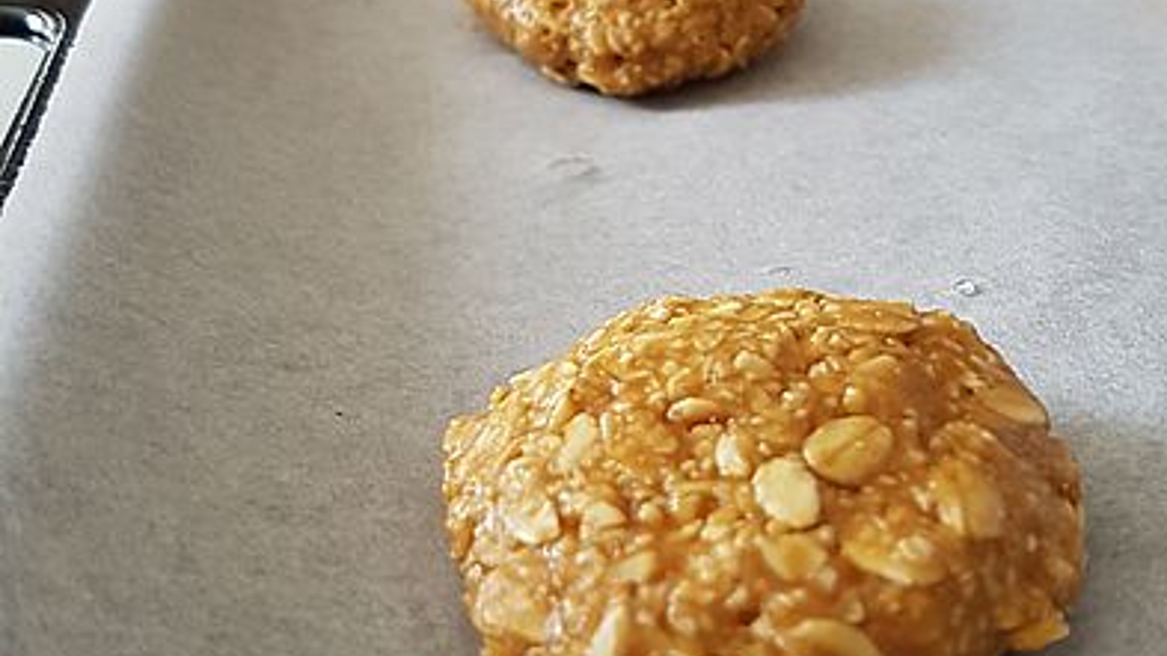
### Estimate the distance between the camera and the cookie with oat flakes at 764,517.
The photo places the cookie with oat flakes at 764,517 at a depth of 28.5 cm.

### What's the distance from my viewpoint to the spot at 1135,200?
The photo places the spot at 1135,200 at a depth of 36.6 cm.

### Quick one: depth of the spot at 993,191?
In this image, the depth of the spot at 993,191 is roughly 36.9 cm.

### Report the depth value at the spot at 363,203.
The spot at 363,203 has a depth from the camera of 36.5 cm.

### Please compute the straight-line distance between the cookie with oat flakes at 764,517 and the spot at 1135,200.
Going straight from the cookie with oat flakes at 764,517 to the spot at 1135,200 covers 9.8 cm.

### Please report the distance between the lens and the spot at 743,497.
The spot at 743,497 sits 28.7 cm from the camera.

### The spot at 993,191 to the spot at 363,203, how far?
distance from the spot at 993,191 to the spot at 363,203 is roughly 8.1 cm

